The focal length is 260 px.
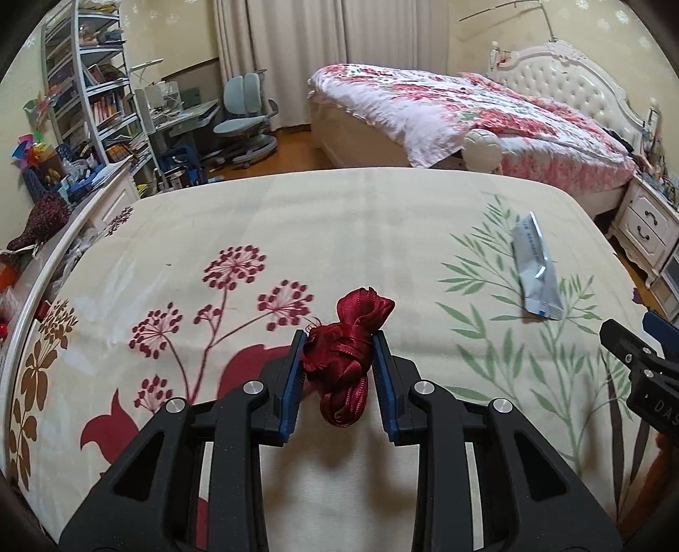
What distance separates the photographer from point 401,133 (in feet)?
1.88

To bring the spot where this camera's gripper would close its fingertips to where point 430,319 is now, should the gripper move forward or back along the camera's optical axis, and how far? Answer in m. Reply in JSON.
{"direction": "forward", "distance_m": 0.029}

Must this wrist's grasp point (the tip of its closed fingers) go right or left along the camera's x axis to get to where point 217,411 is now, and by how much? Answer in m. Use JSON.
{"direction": "left", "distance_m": 0.038}

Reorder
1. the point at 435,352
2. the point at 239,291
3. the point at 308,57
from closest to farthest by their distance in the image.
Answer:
1. the point at 435,352
2. the point at 239,291
3. the point at 308,57

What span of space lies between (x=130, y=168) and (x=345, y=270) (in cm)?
162.1

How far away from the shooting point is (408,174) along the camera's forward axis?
29.8cm

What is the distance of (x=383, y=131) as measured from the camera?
673 millimetres

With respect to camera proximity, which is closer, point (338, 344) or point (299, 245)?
point (338, 344)

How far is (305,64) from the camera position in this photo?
193.7 centimetres

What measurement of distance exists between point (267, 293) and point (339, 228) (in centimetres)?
8.8

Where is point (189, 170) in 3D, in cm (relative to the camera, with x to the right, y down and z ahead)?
(-101.4, -69.2, 144.7)

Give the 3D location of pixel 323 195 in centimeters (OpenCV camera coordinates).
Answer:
(-1.8, -8.4, 27.3)

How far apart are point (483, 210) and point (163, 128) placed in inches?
78.94

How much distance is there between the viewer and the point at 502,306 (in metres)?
0.16

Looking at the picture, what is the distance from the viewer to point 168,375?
0.14 meters

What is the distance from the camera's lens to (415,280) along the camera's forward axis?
0.18 meters

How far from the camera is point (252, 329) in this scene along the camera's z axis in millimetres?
165

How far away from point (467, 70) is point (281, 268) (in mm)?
3446

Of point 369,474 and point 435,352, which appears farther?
point 435,352

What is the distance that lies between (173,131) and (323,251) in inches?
77.24

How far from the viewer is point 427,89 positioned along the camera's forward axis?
2.807ft

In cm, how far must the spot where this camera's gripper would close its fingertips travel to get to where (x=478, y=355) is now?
8.6

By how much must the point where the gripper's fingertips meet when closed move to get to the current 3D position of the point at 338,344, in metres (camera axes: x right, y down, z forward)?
(-0.001, -0.008, -0.031)

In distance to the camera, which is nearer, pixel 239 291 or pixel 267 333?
pixel 267 333

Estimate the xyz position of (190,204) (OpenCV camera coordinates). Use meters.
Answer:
(-0.198, -0.092, 0.298)

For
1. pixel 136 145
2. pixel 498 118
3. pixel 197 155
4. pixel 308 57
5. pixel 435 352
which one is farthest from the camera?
pixel 197 155

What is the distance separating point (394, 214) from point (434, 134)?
0.40m
